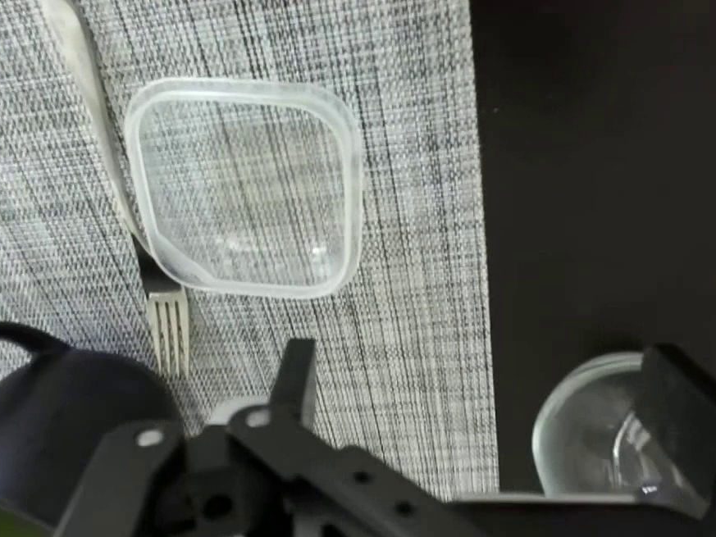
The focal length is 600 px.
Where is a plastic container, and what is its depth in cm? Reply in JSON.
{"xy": [248, 193], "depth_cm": 26.8}
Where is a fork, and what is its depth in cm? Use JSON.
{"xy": [168, 327], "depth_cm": 31.4}
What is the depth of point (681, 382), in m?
0.138
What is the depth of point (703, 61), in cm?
21.3
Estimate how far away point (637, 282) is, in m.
0.265
